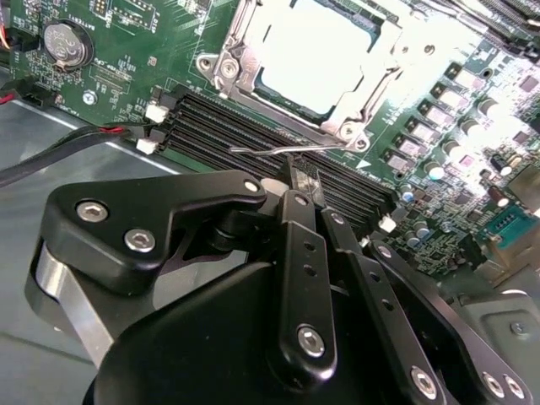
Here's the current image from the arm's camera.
Which one's further back, pixel 391,234 or pixel 306,335?
pixel 391,234
Tell me the distance from the viewpoint to pixel 48,279. Use centimetres. Just the number.
7.4
In the actual world, pixel 306,335 is how far from pixel 48,279 in centimetres? Just the number.
5.8
Give me the range from the camera to pixel 135,86. Use centimetres. Just the number.
18.0
From where this photo was taken, how far away is pixel 524,56 in centimetres? Just the number.
14.5
Which sits further from the lens, pixel 149,161 or pixel 99,288?
pixel 149,161
I want to know how far pixel 391,234 is from pixel 99,288. Use centimetres. Just the number.
19.3
How far does pixel 149,161 sit from pixel 135,86 in centimetres? Just the number.
4.3
